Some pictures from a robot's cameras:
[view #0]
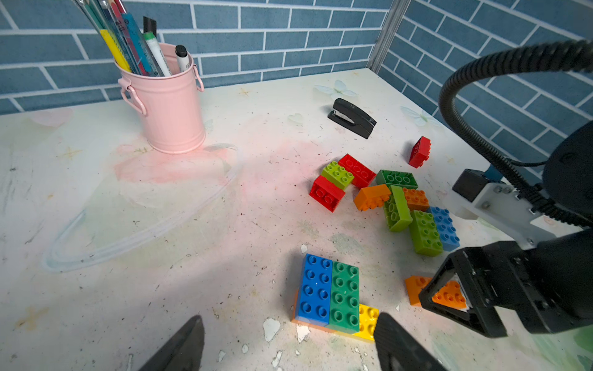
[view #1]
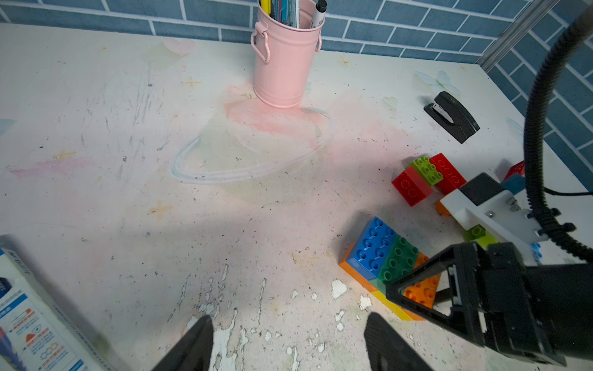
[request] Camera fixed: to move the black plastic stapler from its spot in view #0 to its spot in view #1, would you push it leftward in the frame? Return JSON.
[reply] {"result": "no"}
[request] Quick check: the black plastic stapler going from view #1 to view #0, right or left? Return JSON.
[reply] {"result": "left"}
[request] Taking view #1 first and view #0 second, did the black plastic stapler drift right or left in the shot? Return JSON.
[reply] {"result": "left"}
